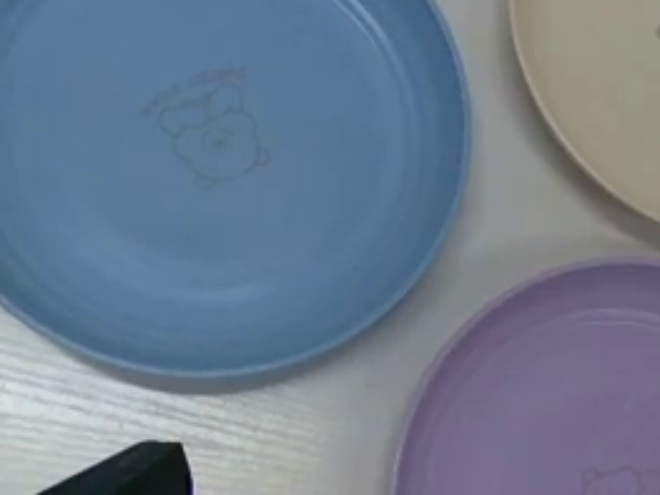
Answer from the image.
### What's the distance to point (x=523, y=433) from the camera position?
I'd estimate 379 mm.

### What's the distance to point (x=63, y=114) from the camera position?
I'd estimate 391 mm.

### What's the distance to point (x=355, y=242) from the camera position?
I'd estimate 388 mm.

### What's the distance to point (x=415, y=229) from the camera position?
I'd estimate 384 mm.

